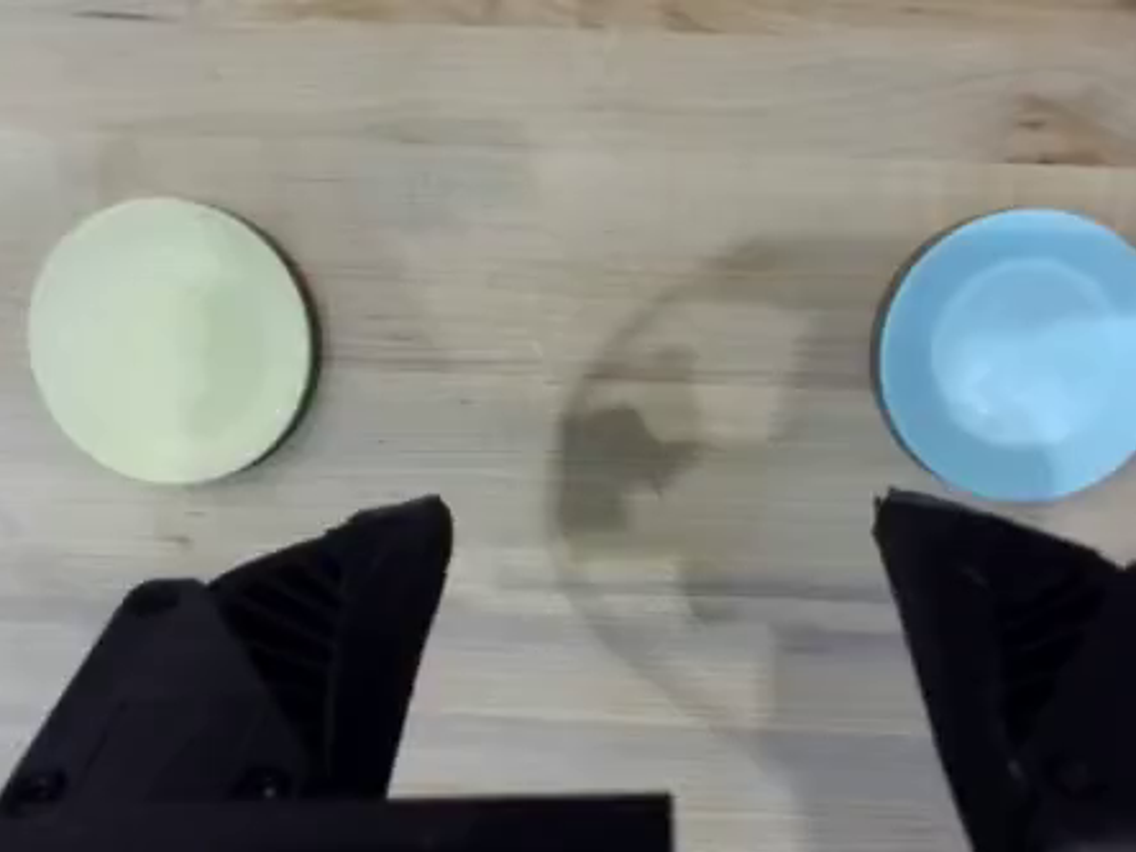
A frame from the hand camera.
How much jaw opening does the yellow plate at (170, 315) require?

117 millimetres

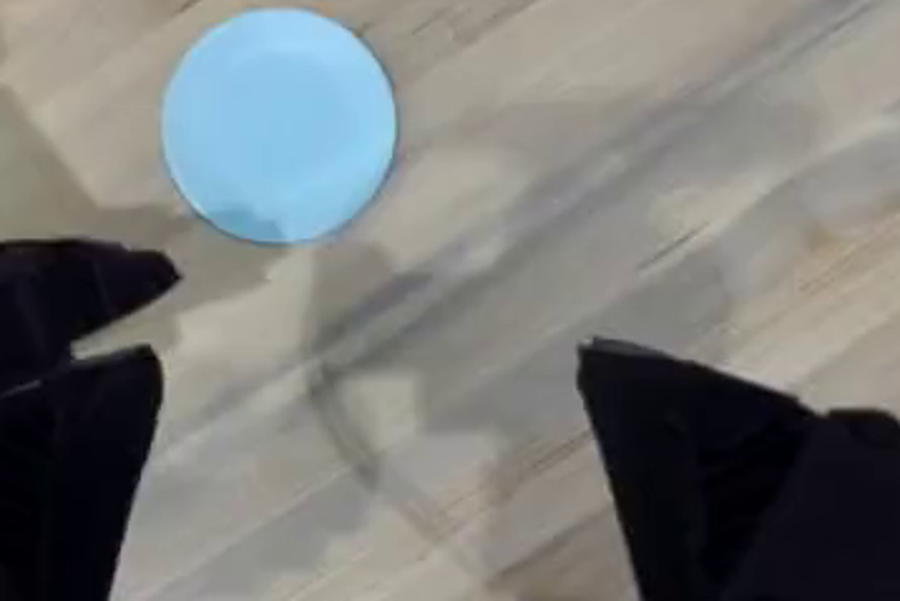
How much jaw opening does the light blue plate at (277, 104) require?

115 millimetres

